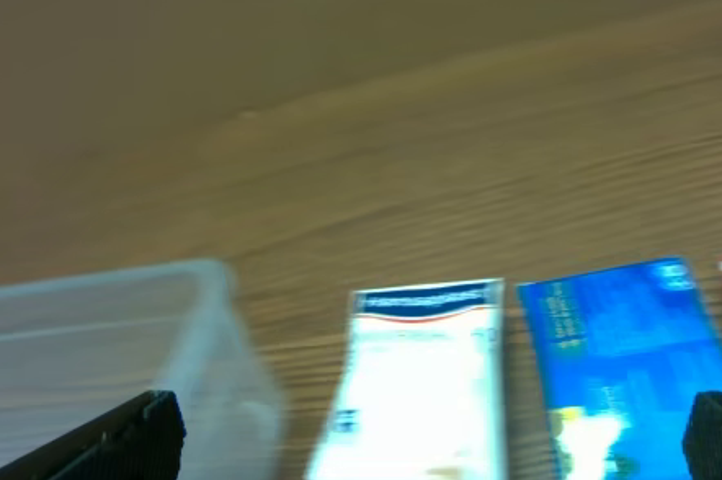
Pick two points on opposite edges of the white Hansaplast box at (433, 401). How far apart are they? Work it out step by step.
True size: about 7.5 cm
Opposite edges: (333, 404), (501, 399)
Apparent size = sqrt((501 - 333)^2 + (404 - 399)^2) = 168 px
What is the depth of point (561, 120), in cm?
44.1
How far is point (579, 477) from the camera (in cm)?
19.8
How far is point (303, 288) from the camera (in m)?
0.362
